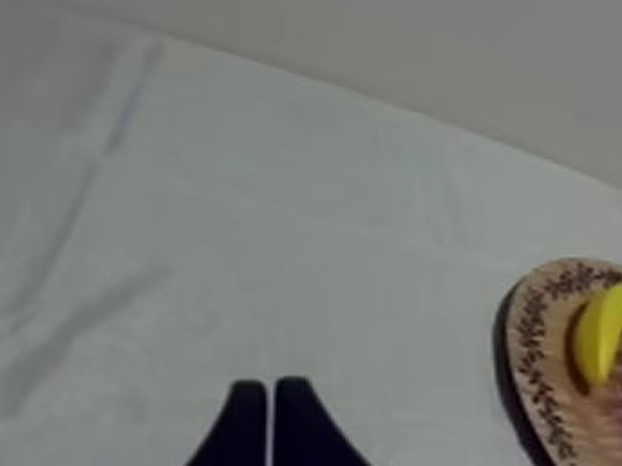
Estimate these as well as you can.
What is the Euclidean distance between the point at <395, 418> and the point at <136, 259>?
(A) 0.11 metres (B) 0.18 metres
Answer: B
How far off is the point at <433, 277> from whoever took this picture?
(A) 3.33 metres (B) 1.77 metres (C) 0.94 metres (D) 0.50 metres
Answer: D
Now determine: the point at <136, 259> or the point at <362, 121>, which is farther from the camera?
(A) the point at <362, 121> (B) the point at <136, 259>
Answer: A
